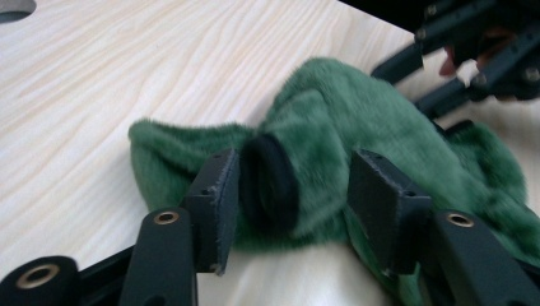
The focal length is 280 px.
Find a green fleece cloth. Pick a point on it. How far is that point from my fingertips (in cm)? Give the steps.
Where the fingertips would meet: at (293, 171), depth: about 11.4 cm
Green fleece cloth: at (338, 112), depth: about 15.8 cm
Ahead = object depth - fingertip depth = 15.8 - 11.4 = 4.4 cm
Right of the fingertips: about 2.9 cm
Down from the fingertips: about -3.0 cm
Distance = sqrt(ahead^2 + right^2 + down^2) = sqrt(4.4^2 + 2.9^2 + (-3.0)^2) = 6.1 cm
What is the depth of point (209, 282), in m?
0.148
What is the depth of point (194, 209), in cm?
7.3
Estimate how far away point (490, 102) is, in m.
0.284
